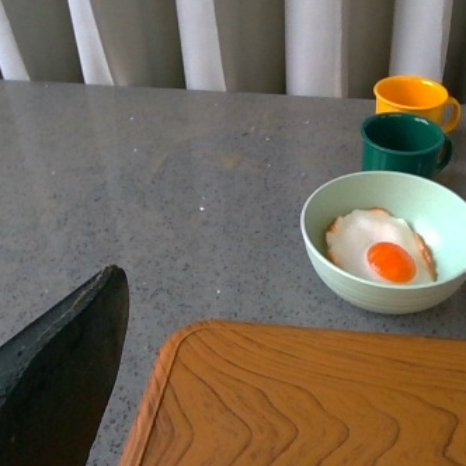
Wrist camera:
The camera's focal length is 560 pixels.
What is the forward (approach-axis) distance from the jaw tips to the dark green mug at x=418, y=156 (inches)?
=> It's 13.1 inches.
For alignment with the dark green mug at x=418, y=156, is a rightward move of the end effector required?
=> yep
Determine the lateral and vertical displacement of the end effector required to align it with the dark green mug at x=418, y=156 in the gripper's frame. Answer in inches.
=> The gripper should go 3.7 inches to the right and 6.2 inches down.
